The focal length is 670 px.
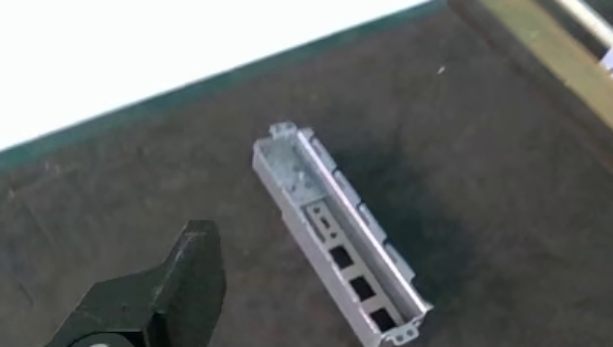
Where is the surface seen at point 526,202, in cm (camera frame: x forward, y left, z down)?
(40.9, -14.0, 1.8)

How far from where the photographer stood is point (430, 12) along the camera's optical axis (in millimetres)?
512

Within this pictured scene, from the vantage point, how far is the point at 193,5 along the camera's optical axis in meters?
0.538

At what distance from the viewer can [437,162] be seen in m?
0.420

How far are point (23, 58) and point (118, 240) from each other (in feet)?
0.563

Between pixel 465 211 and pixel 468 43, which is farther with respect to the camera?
pixel 468 43

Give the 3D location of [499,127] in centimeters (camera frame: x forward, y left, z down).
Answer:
(44.8, -13.3, -3.2)

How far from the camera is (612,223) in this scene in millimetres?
407

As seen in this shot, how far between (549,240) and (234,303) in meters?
0.193

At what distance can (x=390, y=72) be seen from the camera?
18.35 inches

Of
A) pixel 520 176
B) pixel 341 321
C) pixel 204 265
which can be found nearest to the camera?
pixel 204 265

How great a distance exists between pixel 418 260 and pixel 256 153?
0.360ft

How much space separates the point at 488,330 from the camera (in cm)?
34.8

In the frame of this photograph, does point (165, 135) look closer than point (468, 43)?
Yes

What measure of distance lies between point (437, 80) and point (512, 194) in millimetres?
105

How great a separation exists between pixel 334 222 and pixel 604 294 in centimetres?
16.8

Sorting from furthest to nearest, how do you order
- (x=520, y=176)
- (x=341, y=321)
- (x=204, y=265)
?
(x=520, y=176)
(x=341, y=321)
(x=204, y=265)

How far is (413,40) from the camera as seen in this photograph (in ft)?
1.606

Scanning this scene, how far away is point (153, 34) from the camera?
0.507 m

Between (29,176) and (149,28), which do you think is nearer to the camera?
(29,176)

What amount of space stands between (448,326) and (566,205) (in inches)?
5.04

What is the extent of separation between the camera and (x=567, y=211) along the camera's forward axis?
0.408 metres

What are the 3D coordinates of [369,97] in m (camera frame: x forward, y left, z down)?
(0.447, -0.043, -0.051)
